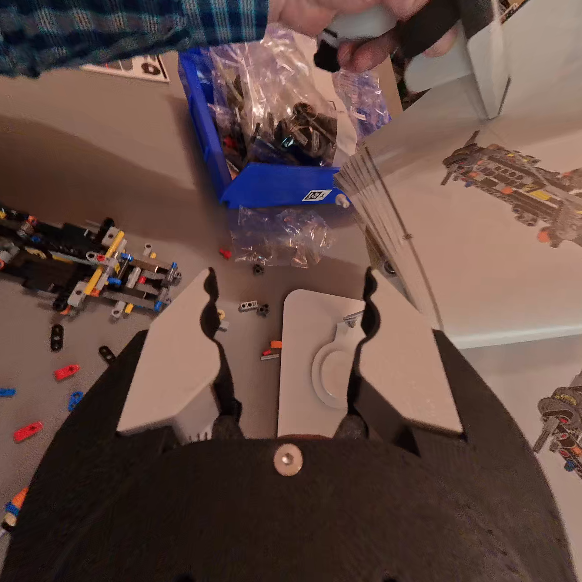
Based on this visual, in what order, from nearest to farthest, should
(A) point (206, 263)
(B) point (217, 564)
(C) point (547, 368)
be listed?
(B) point (217, 564)
(C) point (547, 368)
(A) point (206, 263)

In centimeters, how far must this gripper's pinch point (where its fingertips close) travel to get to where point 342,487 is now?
11.9

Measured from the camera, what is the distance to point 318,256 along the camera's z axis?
37.4 cm

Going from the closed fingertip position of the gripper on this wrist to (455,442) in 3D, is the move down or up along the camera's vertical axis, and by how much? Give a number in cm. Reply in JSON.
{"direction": "down", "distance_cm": 5.0}

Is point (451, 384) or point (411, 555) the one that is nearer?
point (411, 555)

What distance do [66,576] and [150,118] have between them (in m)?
0.423

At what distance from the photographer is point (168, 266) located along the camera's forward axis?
0.274 m

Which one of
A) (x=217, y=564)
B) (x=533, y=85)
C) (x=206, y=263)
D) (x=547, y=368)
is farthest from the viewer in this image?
(x=206, y=263)

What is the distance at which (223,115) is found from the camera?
316 millimetres

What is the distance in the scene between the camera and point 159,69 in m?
0.349

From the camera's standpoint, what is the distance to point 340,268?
39.8cm

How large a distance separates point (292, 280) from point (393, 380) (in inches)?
11.24

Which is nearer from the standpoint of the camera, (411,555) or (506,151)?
(411,555)

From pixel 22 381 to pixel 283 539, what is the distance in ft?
0.926

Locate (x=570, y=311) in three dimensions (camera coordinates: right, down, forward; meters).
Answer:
(0.154, 0.011, 0.134)

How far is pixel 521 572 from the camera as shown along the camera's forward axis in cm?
3.7

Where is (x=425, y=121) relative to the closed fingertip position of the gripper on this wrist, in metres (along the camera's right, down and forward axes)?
(0.117, -0.134, 0.061)

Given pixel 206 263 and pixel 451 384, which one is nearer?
pixel 451 384

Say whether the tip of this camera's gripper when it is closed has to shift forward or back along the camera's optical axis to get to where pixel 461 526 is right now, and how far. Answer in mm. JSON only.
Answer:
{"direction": "back", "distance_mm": 111}

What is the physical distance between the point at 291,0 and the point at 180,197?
0.704 feet

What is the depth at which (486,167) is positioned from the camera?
17.9cm

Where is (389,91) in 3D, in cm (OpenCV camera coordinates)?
(25.9, -52.1, 64.0)

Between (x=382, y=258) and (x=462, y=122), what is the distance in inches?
5.21

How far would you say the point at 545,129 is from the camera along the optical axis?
17.2 centimetres

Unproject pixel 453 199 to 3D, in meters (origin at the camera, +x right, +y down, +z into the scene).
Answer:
(0.119, -0.066, 0.178)

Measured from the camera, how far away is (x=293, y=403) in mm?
300

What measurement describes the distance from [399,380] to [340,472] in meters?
0.033
